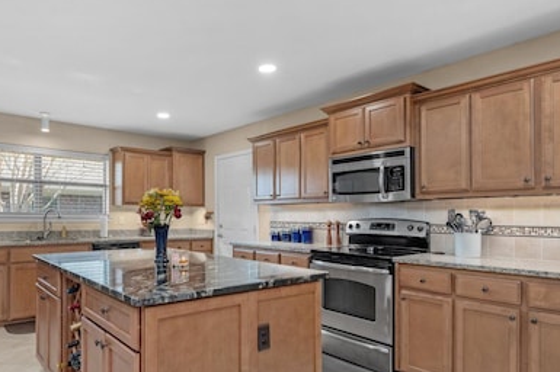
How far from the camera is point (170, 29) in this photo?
9.29 ft

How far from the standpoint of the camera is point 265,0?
2567mm

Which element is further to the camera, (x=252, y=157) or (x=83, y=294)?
(x=252, y=157)

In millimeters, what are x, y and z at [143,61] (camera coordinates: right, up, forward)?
(-1164, 1040, 3327)

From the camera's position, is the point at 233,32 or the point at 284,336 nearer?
the point at 284,336

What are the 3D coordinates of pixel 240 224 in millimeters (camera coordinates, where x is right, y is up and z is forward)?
(-588, -558, 5672)

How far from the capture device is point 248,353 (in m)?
1.82

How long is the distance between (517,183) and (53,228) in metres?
4.96

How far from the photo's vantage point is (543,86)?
2988 mm

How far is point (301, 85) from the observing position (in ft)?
13.8

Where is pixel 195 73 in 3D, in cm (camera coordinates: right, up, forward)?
(-79, 102, 368)

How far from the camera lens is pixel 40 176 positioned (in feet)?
16.0

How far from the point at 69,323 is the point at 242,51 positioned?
2393 mm

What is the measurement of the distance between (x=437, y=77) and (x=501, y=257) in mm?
1621

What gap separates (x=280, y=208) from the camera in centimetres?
517

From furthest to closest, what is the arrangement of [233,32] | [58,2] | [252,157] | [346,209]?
[252,157]
[346,209]
[233,32]
[58,2]

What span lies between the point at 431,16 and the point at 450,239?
5.73 feet

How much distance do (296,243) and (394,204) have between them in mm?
1254

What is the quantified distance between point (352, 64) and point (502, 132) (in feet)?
4.20

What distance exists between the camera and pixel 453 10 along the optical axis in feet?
9.47

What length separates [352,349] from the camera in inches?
135

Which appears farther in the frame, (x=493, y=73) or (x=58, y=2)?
(x=493, y=73)

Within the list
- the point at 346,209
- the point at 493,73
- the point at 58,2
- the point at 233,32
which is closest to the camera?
the point at 58,2
